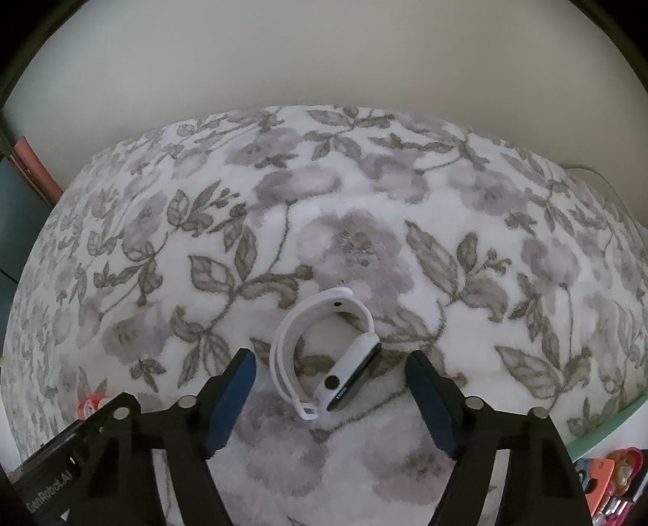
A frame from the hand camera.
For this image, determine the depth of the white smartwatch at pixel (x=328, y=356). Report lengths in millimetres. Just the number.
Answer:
126
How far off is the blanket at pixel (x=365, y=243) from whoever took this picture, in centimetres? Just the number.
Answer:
15.1
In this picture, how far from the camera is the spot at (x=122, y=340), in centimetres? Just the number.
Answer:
13.9
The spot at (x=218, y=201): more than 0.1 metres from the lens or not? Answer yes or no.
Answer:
Yes
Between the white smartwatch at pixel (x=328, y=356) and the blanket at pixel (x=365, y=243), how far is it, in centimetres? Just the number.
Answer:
7.1
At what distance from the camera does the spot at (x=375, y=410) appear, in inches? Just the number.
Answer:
4.4
